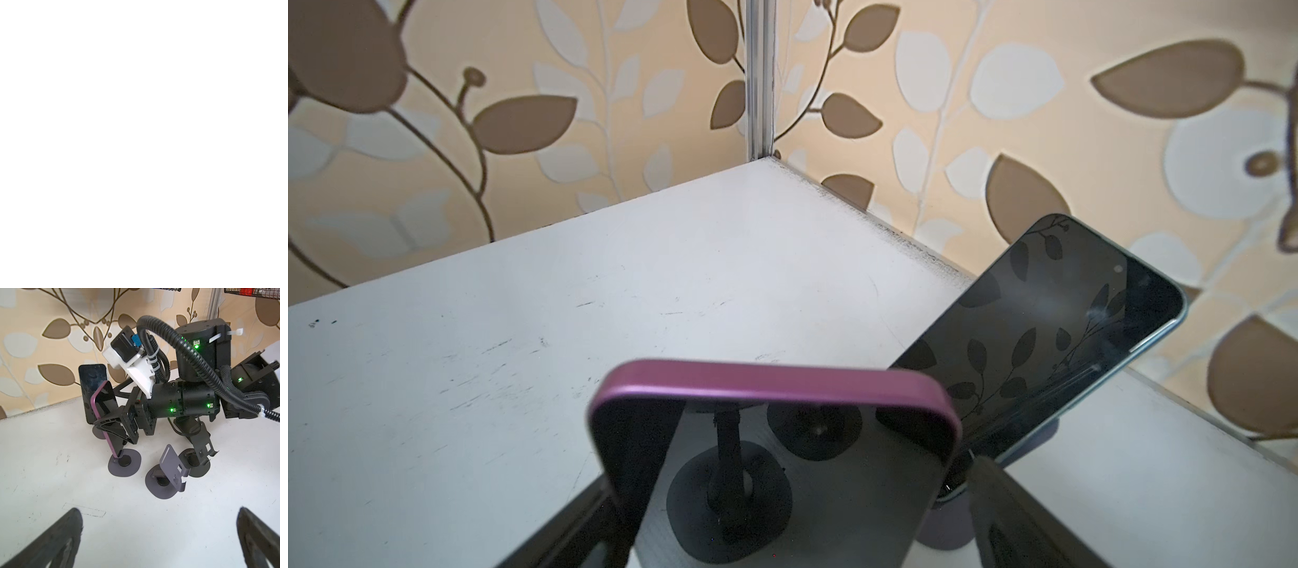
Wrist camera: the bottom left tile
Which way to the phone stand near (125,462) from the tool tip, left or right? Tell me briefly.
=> To grasp the phone stand near (125,462), the jaws have to slide left.
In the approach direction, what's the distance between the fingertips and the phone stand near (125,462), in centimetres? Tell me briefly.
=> The gripper's remaining advance to be level with the phone stand near (125,462) is 25.9 centimetres.
